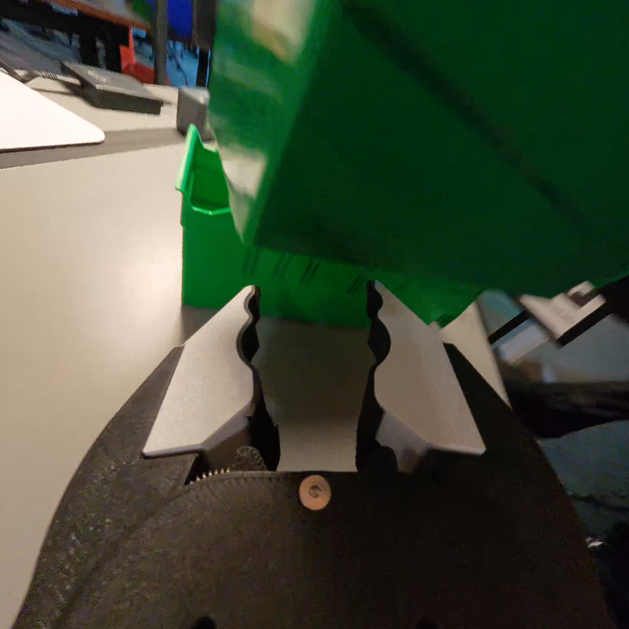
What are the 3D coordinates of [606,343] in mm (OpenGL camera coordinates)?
(2321, -228, -2094)

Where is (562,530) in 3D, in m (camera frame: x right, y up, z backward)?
(0.045, -0.040, -0.049)

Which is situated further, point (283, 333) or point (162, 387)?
point (283, 333)

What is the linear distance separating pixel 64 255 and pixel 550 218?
11.58 inches

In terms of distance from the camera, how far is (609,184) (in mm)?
91

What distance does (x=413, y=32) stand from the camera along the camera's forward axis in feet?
0.142

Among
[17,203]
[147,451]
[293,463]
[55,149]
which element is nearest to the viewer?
[147,451]

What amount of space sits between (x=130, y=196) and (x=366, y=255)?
298 millimetres

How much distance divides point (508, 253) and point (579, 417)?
0.460 meters

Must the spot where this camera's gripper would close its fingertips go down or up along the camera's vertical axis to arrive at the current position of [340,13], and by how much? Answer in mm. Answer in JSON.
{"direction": "up", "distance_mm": 30}

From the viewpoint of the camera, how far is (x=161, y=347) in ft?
0.602

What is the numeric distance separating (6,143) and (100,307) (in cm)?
21.4

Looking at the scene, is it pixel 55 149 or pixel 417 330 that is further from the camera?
pixel 55 149

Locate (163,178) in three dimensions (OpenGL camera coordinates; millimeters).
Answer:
(-187, 168, -326)

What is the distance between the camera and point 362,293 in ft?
0.780

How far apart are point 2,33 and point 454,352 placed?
3831 millimetres

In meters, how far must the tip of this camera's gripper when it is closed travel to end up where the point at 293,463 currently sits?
0.114

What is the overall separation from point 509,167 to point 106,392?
20.9cm

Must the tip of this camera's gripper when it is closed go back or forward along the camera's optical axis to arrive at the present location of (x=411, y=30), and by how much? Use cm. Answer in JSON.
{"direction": "back", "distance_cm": 10.9}

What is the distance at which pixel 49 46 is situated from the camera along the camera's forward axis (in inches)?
87.76

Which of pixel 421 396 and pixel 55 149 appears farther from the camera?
pixel 55 149

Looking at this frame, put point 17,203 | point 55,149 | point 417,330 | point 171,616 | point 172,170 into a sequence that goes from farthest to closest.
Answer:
1. point 172,170
2. point 55,149
3. point 17,203
4. point 417,330
5. point 171,616

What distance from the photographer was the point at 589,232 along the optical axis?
118 millimetres

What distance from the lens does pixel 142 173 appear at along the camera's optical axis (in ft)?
1.030

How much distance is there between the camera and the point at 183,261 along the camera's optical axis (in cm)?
18.0

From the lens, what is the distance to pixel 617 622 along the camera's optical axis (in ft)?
0.691

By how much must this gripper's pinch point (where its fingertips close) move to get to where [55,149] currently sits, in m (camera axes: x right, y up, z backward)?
(-0.269, 0.155, -0.122)
